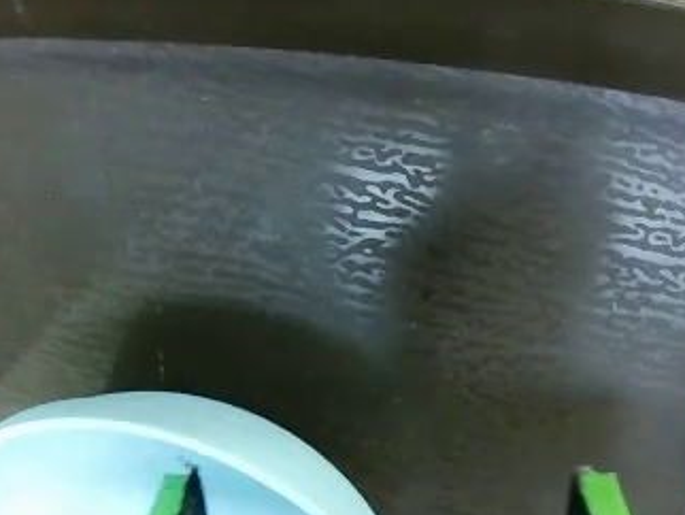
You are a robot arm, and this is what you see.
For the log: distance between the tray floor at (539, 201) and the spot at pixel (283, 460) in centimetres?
7.5 cm.
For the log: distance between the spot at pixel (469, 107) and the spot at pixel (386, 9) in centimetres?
2.9 cm.
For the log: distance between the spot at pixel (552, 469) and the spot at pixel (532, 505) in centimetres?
1.1 cm.
